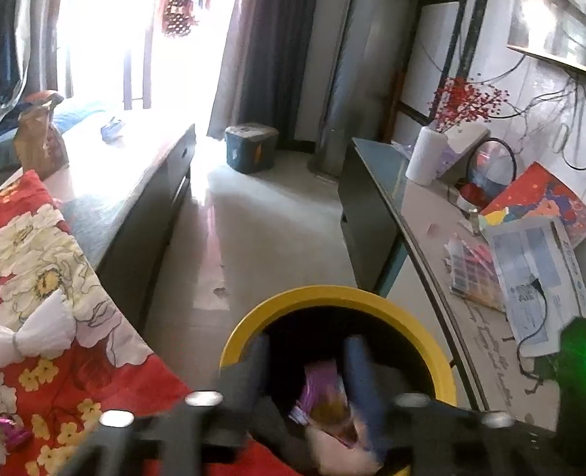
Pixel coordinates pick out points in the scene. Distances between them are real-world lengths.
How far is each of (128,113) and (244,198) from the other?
81.5 cm

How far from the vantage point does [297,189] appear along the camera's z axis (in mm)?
1698

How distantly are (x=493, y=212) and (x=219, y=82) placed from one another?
1732 mm

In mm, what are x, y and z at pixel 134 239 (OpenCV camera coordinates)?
(-418, -5, 705)

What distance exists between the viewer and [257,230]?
135.4 cm

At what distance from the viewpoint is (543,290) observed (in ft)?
1.53

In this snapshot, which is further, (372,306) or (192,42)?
(192,42)

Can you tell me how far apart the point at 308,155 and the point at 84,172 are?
1.60 m

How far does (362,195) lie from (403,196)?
225 millimetres

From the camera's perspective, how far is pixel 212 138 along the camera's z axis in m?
1.93

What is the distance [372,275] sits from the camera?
3.005 feet

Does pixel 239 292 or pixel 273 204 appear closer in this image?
pixel 239 292

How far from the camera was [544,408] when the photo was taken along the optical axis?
12.44 inches

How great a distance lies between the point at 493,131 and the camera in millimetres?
823

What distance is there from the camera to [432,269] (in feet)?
1.92

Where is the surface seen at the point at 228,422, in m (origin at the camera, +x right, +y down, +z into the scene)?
(-0.018, 0.049, 0.067)

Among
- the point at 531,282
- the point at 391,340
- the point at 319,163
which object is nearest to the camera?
the point at 391,340

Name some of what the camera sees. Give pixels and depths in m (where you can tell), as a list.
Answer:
- white twisted paper scrap (22, 335)
- small shiny magenta candy wrapper (11, 430)
- desk (445, 223): 0.752 m
- yellow-rimmed bin (411, 319): 0.359 m
- red floral quilt (21, 262)
- crinkled purple wrapper (321, 395)
